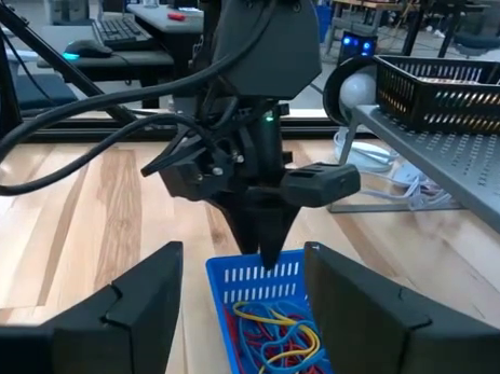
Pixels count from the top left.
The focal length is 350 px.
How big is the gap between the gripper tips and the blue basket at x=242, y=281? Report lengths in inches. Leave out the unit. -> 9.4
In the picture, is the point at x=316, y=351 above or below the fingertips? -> below
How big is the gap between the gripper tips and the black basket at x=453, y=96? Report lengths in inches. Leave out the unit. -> 13.0
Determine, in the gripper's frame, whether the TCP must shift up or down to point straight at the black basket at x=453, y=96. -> up
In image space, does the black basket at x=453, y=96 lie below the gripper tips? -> no
